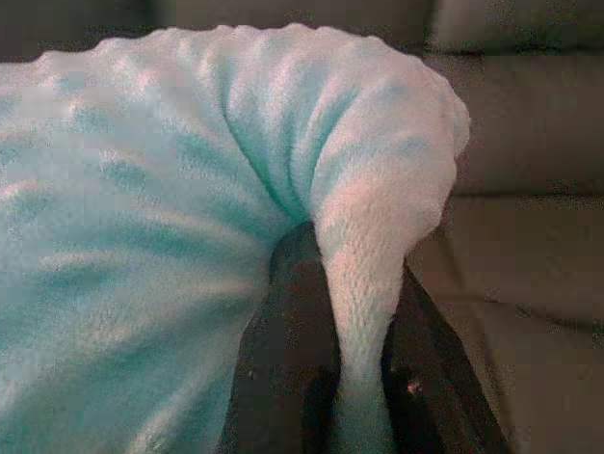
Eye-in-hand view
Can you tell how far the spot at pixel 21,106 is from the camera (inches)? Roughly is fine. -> Its depth is about 4 inches.
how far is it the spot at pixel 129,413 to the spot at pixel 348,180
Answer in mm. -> roughly 60 millimeters
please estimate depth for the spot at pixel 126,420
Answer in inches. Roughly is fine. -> Its depth is about 3 inches.
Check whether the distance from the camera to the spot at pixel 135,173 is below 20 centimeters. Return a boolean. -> true
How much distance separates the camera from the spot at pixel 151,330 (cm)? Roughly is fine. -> I'd say 8 centimeters.
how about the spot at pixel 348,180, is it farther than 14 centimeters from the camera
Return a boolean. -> false
